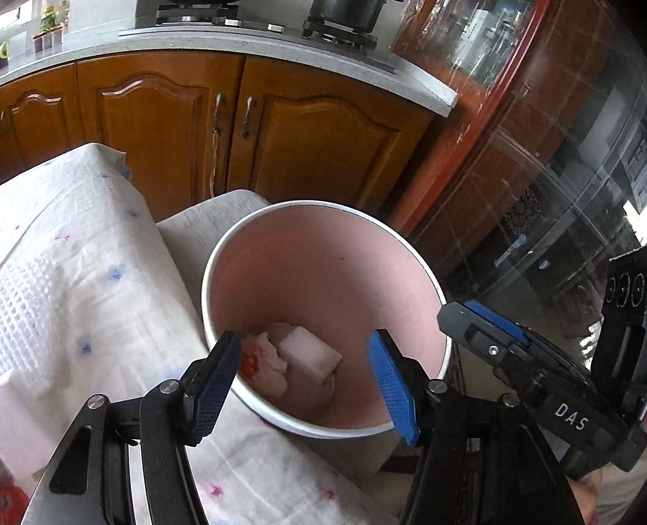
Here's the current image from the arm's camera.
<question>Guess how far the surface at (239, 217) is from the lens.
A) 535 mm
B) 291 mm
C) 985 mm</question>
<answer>A</answer>
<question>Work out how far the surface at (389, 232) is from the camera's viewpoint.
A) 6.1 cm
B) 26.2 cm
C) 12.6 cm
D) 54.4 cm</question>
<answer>B</answer>
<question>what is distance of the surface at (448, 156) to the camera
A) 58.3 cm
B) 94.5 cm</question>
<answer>A</answer>
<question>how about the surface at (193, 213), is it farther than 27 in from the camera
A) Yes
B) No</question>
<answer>B</answer>
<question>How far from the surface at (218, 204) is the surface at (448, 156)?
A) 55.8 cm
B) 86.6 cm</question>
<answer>A</answer>
